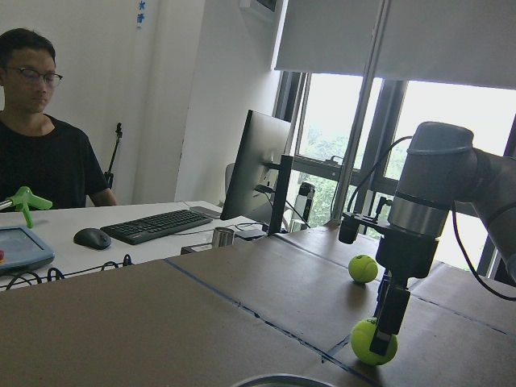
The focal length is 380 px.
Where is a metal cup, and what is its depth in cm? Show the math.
Pixel: (222, 234)
Opposite edges: (212, 237), (233, 237)
Size in pixels = 233 − 212 = 21 px
Real size ≈ 5.6 cm
Distance = focal length × real size / size in pixels = 380 × 5.6 / 21 = 101.3 cm
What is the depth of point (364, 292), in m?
0.829
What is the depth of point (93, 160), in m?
1.542
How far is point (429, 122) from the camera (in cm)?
49.7
